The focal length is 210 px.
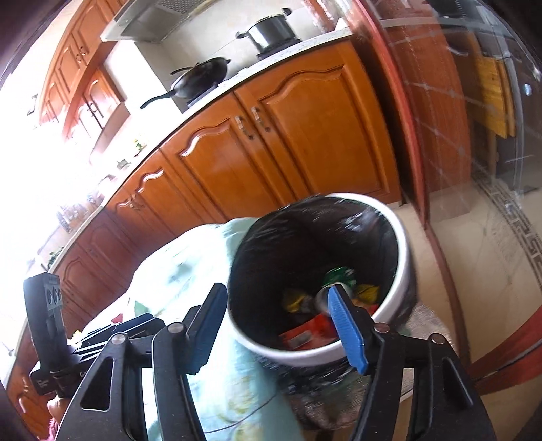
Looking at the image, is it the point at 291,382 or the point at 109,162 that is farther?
the point at 109,162

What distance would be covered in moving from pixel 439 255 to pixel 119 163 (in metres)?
2.191

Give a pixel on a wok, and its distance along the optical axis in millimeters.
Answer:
[200,81], 741 millimeters

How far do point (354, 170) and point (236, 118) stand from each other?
1.590 ft

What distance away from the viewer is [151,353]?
6.2 centimetres

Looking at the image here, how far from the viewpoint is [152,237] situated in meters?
1.277

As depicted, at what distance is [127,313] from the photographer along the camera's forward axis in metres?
0.315

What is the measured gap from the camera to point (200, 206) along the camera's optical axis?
100.9cm

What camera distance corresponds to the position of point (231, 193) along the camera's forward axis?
0.927 meters

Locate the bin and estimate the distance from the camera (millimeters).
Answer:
[400,244], 154 millimeters

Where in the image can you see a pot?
[271,30]

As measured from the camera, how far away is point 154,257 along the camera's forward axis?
27.37 inches

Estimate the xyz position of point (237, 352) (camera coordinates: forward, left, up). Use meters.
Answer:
(0.191, 0.039, -0.125)

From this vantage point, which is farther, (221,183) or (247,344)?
(221,183)

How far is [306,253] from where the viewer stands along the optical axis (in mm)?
295

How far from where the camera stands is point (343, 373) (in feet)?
0.430

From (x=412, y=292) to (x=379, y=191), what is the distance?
2.422 feet

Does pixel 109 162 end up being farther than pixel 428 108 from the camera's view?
Yes

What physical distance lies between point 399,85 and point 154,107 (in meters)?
1.232

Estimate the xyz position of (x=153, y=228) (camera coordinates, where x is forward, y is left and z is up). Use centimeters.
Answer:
(120.7, 79.7, 3.3)
